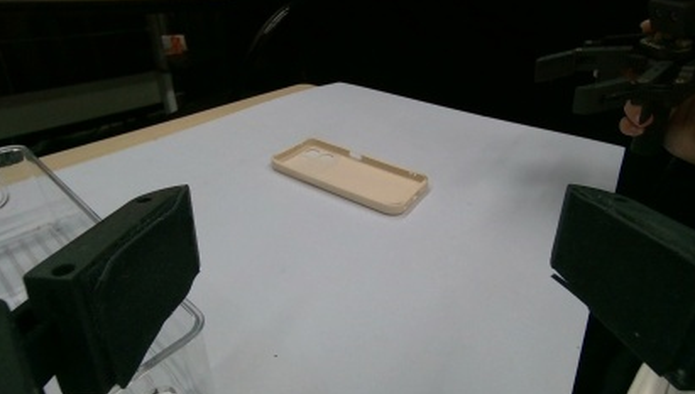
Camera-to-spot at pixel <27, 107> range, in centimeters? A rough figure will do. -> 139cm.
For this image, determine the depth of the spot at pixel <151, 44>. Measure in centimeters. A rough figure will do. -> 174cm.
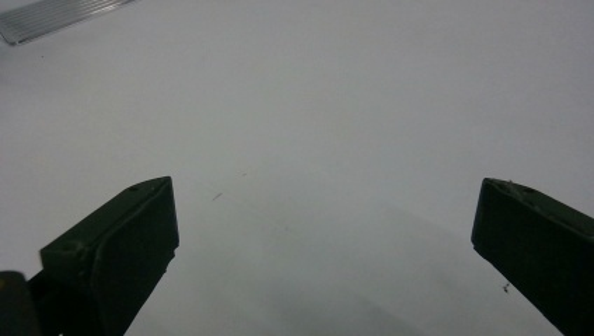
Camera-to-spot at pixel <189, 59> range, in centimeters? A rough figure will do. -> 26cm.
For this image, determine the depth of the spot at pixel <116, 175>. Measure in centimeters. A rough figure will do. -> 17cm.
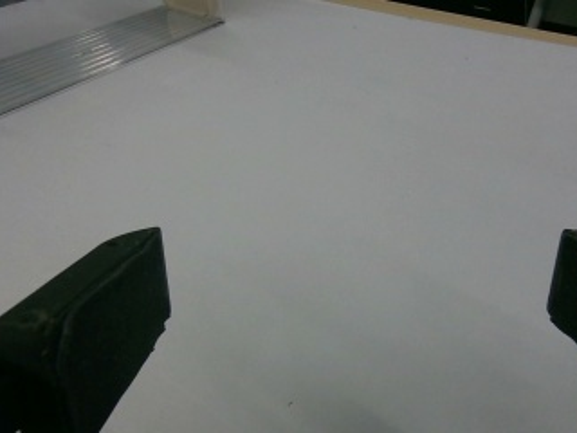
Camera-to-spot at pixel <29, 193> range, in centimeters? A rough figure will do. -> 23cm.
For this image, determine the depth of the spot at pixel <312, 305>. Measure in centimeters. A rough figure will do. -> 16cm.
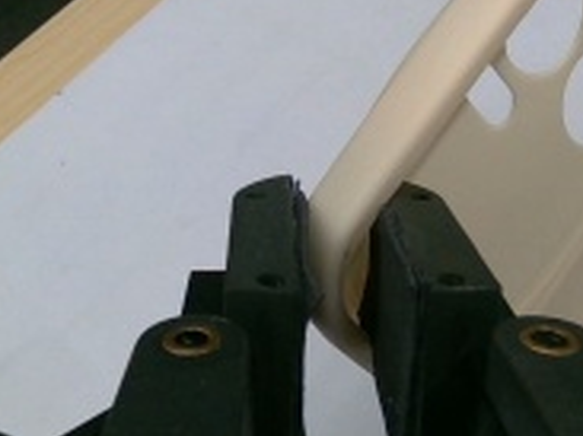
Camera-to-spot at pixel <90, 198> range, in centimeters? A rough figure will do. -> 37cm.
For this image, determine the depth of the spot at pixel <74, 208>. Measure in centimeters. A rough figure will do. -> 37cm.
